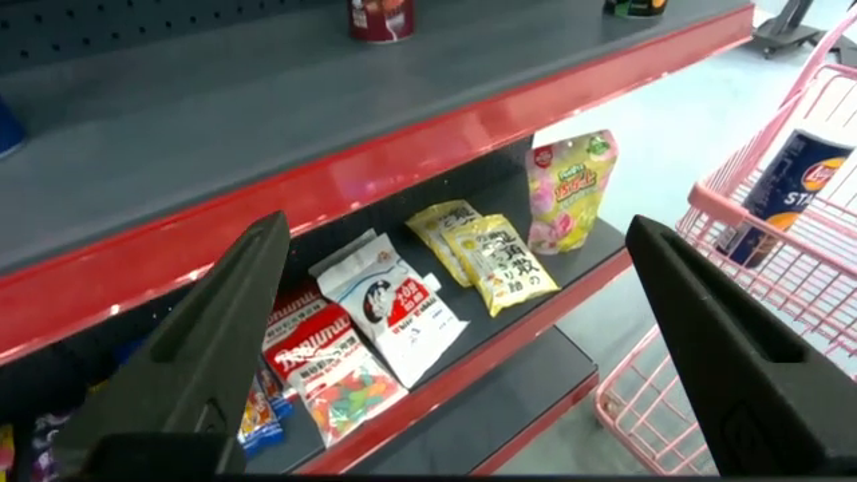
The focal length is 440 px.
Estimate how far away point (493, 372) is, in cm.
102.6
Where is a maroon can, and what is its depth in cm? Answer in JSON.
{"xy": [388, 24], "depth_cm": 41.2}
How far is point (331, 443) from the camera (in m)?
0.553
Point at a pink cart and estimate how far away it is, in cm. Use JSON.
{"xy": [650, 415], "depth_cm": 107.2}
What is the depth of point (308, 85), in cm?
36.1
